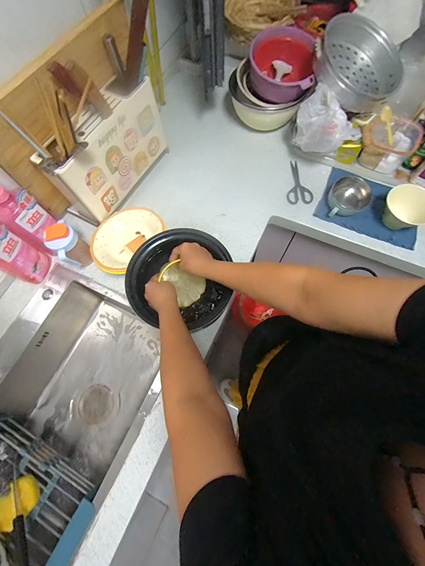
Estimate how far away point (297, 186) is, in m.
0.774
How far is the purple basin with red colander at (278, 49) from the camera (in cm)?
72.8
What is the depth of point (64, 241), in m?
0.597
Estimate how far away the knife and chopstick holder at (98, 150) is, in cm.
66.7
